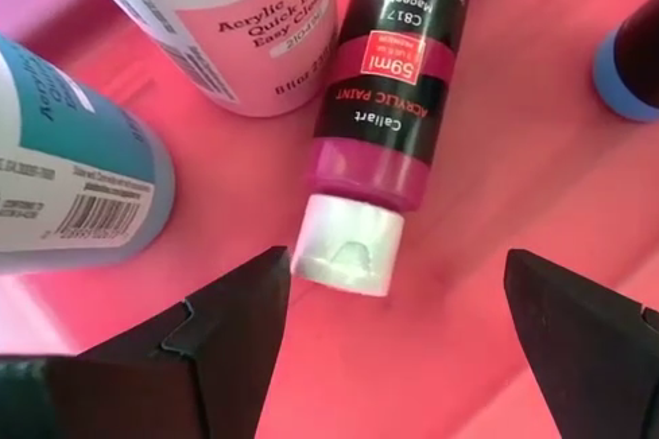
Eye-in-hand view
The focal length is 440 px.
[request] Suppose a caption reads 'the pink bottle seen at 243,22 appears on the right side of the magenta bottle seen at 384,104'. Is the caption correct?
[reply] no
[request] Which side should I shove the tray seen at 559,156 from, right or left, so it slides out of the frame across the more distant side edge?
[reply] right
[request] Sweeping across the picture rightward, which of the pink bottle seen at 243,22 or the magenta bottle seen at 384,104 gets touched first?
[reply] the pink bottle
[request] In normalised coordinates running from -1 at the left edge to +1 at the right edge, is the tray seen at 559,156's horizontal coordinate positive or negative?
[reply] positive
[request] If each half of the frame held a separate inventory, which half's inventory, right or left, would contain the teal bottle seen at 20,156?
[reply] left
